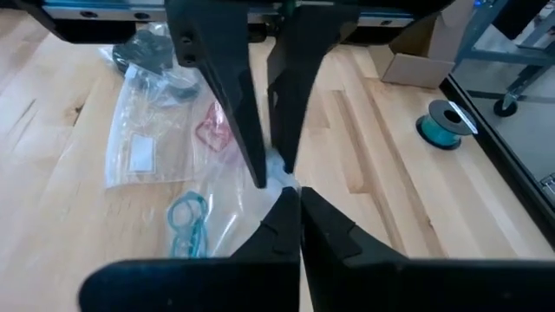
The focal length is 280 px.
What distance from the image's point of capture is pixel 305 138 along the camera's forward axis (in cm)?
36.1

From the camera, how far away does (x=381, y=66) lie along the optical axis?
0.47m

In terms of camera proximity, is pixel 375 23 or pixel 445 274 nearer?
pixel 445 274

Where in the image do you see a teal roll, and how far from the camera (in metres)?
(444, 124), 0.375 metres

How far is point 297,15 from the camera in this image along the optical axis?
0.11m

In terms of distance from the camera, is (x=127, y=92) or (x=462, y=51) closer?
(x=127, y=92)

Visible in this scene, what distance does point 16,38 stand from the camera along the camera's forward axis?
38.4 cm

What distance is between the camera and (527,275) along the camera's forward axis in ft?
0.12

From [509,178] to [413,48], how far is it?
268mm

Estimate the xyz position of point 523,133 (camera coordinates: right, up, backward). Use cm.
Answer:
(150.7, 12.8, -170.5)

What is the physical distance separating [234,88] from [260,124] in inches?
0.73

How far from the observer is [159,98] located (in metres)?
0.35

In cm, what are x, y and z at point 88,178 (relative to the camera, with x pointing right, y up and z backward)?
(-18.6, -2.4, -27.7)

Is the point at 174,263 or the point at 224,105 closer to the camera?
the point at 174,263

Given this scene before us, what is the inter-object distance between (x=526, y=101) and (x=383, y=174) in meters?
2.29

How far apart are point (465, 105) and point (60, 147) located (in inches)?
21.43

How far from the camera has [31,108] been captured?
1.040ft

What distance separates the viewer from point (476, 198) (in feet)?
1.14
